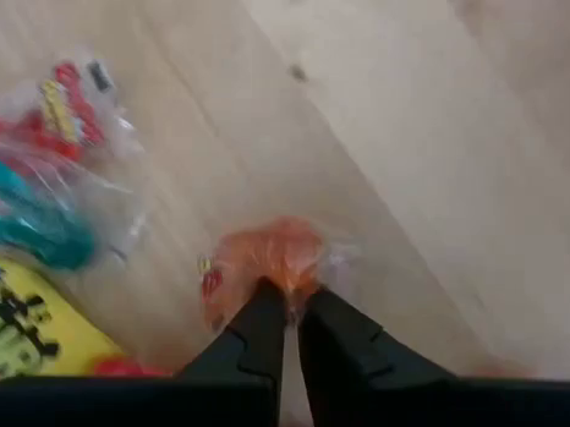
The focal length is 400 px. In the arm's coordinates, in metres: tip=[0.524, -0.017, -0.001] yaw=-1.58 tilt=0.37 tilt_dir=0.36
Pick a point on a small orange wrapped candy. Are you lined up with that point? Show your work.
Small orange wrapped candy: at (269, 256)
Where the gripper would land: (291, 288)
Gap right in the picture ≈ -0.005 m
Gap up in the picture ≈ 0.010 m
Picture right, in the arm's axes = (cos(yaw), sin(yaw)) = (cos(-1.58), sin(-1.58)) = (-0.009, -1.000)
Picture up, in the arm's axes = (-sin(yaw), cos(yaw)) = (1.000, -0.009)
Move = gap right · picture right + gap up · picture up = -0.005 · (-0.009, -1.000) + 0.010 · (1.000, -0.009) = (0.010, 0.005) m
Target = tip + move = (0.524, -0.017) + (0.010, 0.005) = (0.534, -0.012) m
Distance to move = √(0.010² + 0.005²) = 0.011 m
Lined up (within 0.02 m)? 0.011 < 0.02, so yes
